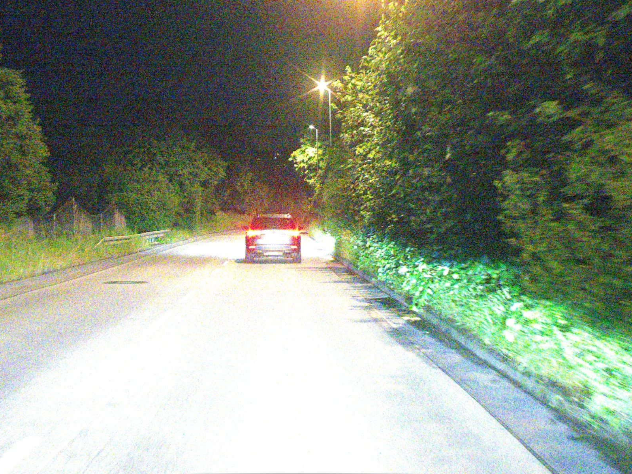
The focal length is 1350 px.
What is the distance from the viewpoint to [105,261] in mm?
41053

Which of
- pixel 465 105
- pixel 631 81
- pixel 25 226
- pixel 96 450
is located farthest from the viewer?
pixel 25 226

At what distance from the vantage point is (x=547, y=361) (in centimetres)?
1175

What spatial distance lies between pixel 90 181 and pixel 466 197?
56.4 m

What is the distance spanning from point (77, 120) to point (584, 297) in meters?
68.9

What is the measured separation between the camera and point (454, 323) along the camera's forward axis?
17.9m

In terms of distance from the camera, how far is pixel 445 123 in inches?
642

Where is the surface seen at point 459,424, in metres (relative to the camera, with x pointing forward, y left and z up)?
(10.20, -1.08, -1.40)

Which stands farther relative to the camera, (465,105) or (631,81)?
(465,105)

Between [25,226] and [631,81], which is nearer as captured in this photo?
[631,81]

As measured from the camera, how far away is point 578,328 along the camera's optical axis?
10.0 meters

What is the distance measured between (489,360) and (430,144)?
4.72m

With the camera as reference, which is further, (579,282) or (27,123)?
(27,123)

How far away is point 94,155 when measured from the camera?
73956 mm

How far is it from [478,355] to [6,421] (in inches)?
251

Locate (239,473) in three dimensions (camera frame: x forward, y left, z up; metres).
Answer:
(8.17, 0.46, -1.42)

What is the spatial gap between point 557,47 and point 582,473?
444 cm

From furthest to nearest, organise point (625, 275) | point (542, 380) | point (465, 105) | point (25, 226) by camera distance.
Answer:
1. point (25, 226)
2. point (465, 105)
3. point (542, 380)
4. point (625, 275)

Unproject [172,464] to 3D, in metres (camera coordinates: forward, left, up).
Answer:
(8.63, 0.92, -1.44)

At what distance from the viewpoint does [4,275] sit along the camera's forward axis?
26931 mm

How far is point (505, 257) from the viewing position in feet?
49.1

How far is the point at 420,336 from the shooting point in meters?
17.4

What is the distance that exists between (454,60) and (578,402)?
23.9ft
